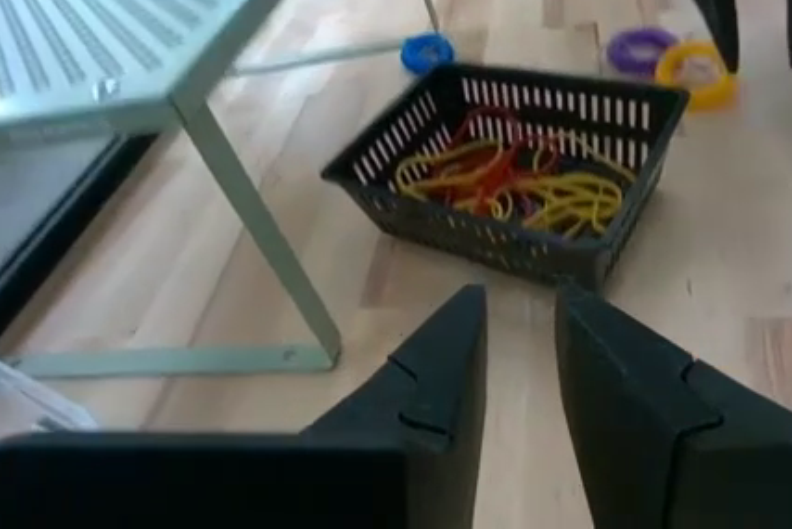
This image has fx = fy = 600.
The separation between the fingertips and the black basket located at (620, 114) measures 22.3 cm.
